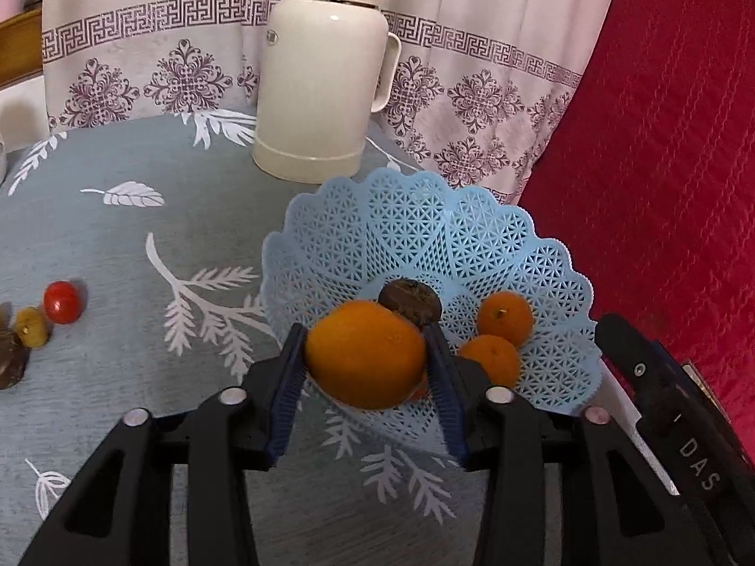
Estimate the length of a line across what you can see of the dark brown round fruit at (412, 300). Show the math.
Physical size ~ 4.1 cm
Edges: (387, 283), (439, 318)
Size in the image = sqrt((439 - 387)**2 + (318 - 283)**2) = 63 px
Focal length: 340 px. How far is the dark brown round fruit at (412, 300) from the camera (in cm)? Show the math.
Distance = focal length * physical size / size in the image = 340 * 4.1 / 63 = 22.1 cm
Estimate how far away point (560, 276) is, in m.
0.220
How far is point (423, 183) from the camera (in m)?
0.266
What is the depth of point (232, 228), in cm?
25.7
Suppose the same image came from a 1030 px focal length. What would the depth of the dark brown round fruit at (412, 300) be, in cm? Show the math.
Distance = focal length * physical size / size in the image = 1030 * 4.1 / 63 = 67.0 cm
